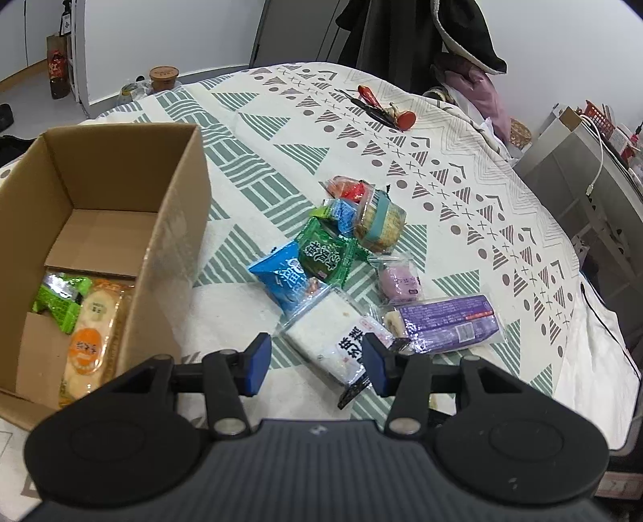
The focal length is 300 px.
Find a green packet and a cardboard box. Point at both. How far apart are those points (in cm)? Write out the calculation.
Green packet: at (326, 256), depth: about 24.4 cm
Cardboard box: at (112, 200), depth: about 22.0 cm
Offset across the image: about 20.1 cm
Depth offset = 24.4 - 22.0 = 2.4 cm
Total distance = sqrt(offset across the image^2 + depth offset^2) = sqrt(20.1^2 + 2.4^2) = 20.2 cm
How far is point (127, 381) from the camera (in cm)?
7.3
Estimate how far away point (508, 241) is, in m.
0.381
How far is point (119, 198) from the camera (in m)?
0.221
